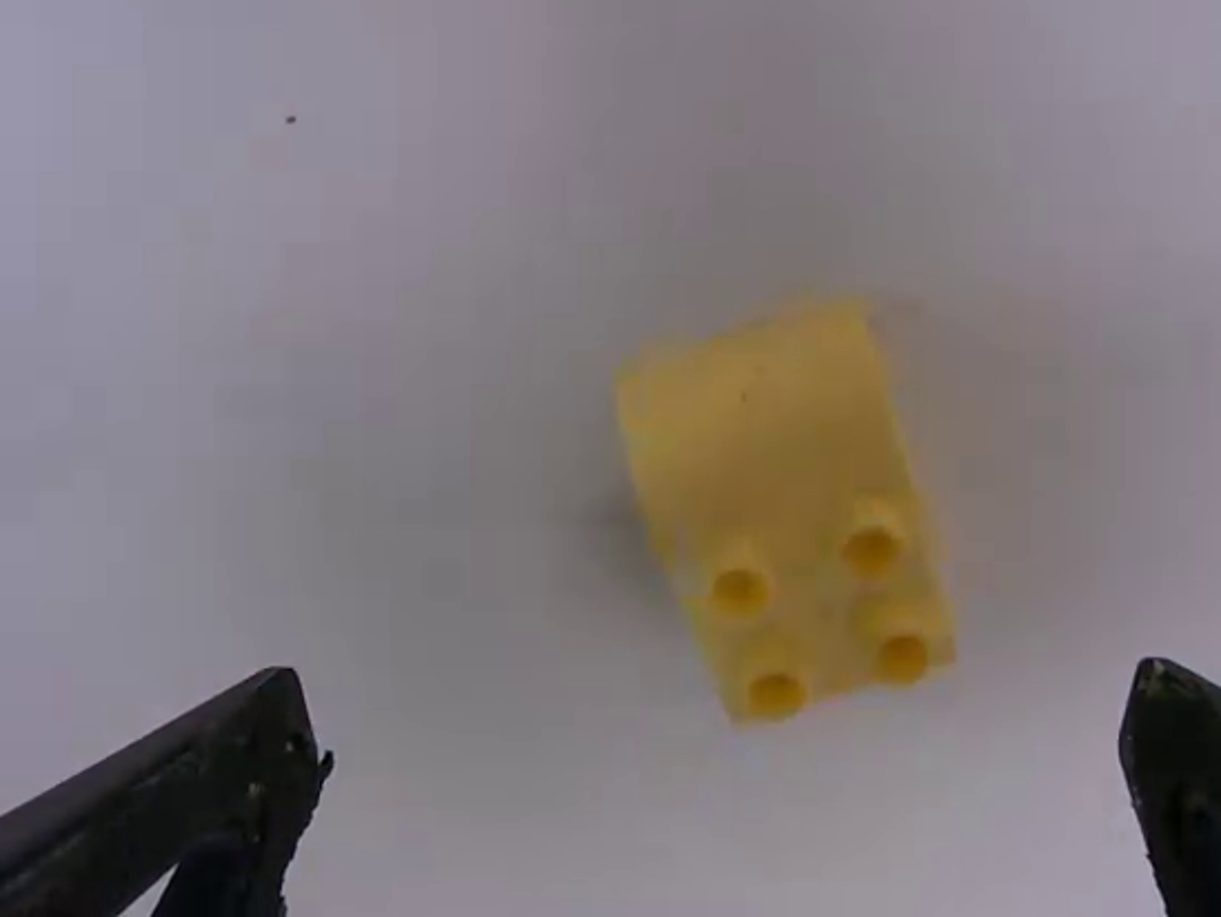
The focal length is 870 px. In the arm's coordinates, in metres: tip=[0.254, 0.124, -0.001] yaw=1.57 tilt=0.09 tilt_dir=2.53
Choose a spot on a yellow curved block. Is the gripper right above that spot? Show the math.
Yellow curved block: pixel (767, 429)
Where the gripper would land: (714, 645)
Offset right in the image ≈ 0.007 m
Offset up in the image ≈ 0.027 m
Image right, in the arm's axes = (cos(yaw), sin(yaw)) = (cos(1.57), sin(1.57)) = (0.001, 1.000)
Image up, in the arm's axes = (-sin(yaw), cos(yaw)) = (-1.000, 0.001)
Move = offset right · image right + offset up · image up = 0.007 · (0.001, 1.000) + 0.027 · (-1.000, 0.001) = (-0.027, 0.007) m
Target = tip + move = (0.254, 0.124) + (-0.027, 0.007) = (0.227, 0.131) m
Length of the move = √((-0.027)² + 0.007²) = 0.028 m
Lined up (within 0.02 m)? 0.028 ≥ 0.02, so no
